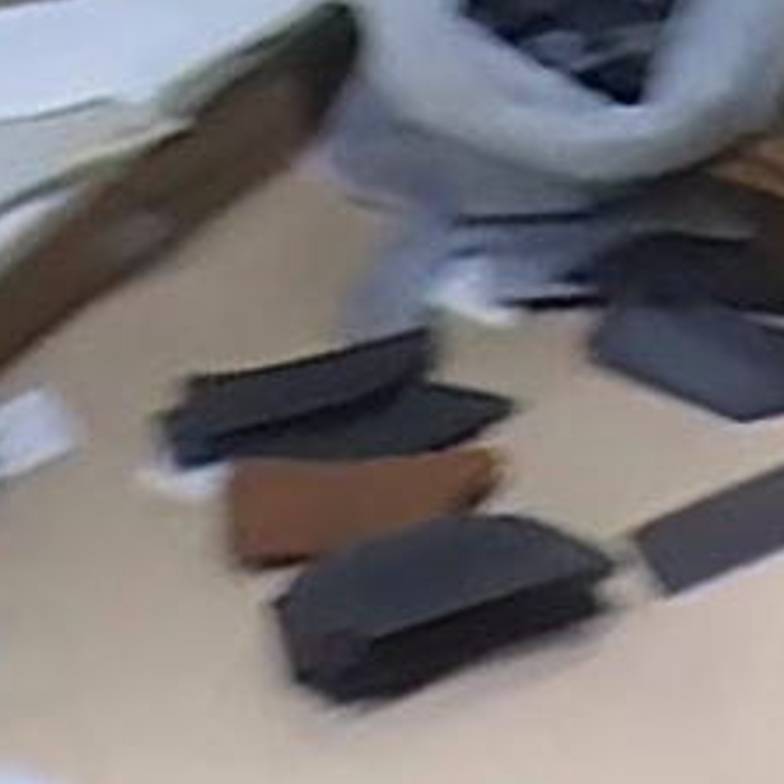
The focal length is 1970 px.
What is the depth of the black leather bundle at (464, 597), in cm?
48.1
